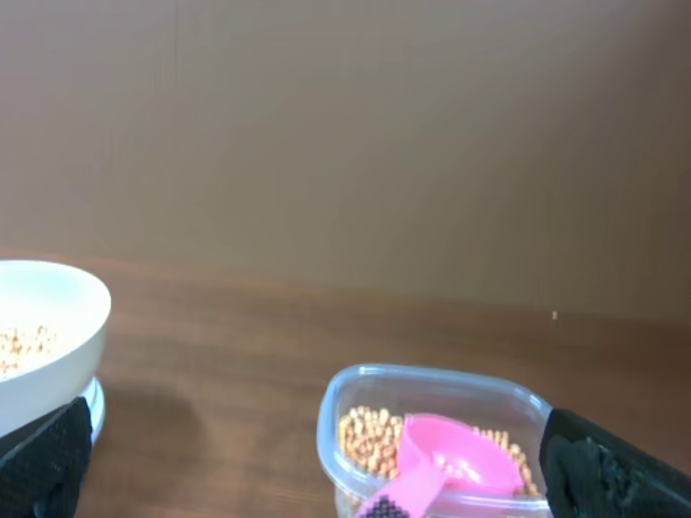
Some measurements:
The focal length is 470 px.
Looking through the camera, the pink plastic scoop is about 31 centimeters away.
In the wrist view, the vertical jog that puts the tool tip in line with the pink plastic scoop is 18 centimeters down.
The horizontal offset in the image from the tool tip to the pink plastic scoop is 10 centimeters right.
